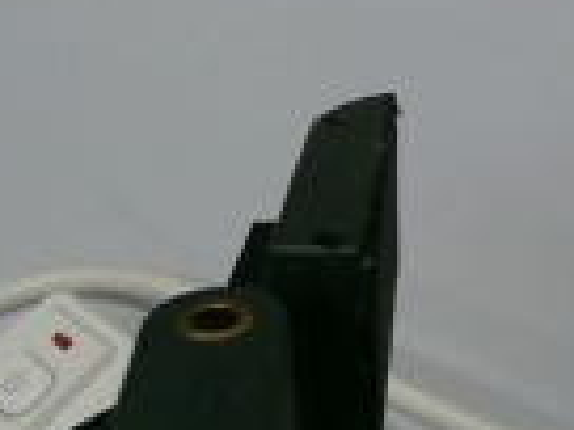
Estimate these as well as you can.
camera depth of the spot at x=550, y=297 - 24.3 cm.
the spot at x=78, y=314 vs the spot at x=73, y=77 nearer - The spot at x=78, y=314.
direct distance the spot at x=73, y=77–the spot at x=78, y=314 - 14.3 cm.
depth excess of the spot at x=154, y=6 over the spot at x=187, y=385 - 32.0 cm.
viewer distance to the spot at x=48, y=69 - 37.4 cm.
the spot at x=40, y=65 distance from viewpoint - 37.7 cm.
